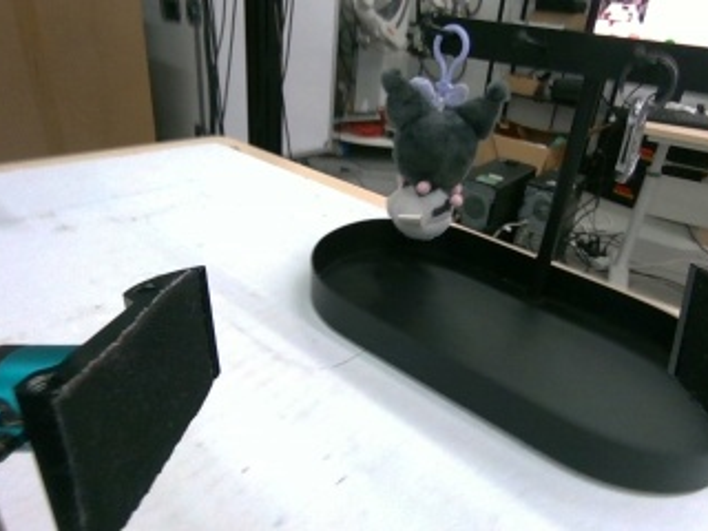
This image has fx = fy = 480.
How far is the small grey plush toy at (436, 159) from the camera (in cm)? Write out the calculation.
Physical span ≈ 9.8 cm
Opposite edges: (427, 237), (443, 107)
Apparent span = √((443 − 427)² + (237 − 107)²) = 131 px
Distance = focal length × physical span / apparent span = 480 × 9.8 / 131 = 35.9 cm
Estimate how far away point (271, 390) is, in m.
0.268
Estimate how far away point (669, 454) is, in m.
0.215
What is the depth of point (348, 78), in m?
3.119
